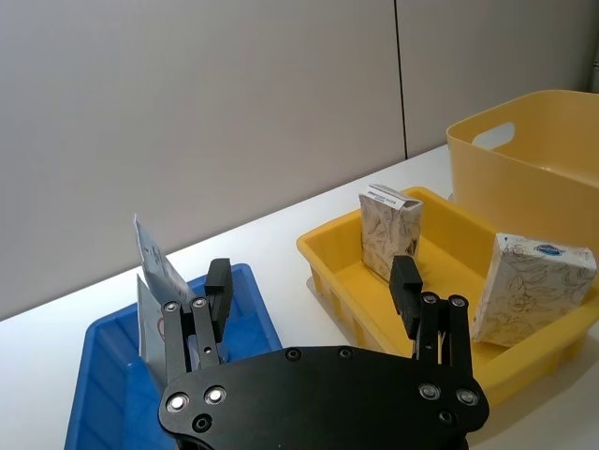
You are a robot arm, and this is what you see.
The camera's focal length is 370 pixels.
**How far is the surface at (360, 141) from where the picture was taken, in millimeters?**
~645 millimeters

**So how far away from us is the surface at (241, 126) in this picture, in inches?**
~20.9 inches

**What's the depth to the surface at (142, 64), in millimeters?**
~437 millimeters

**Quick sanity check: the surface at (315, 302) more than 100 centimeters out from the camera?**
No

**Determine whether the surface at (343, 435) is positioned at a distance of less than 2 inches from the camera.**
No

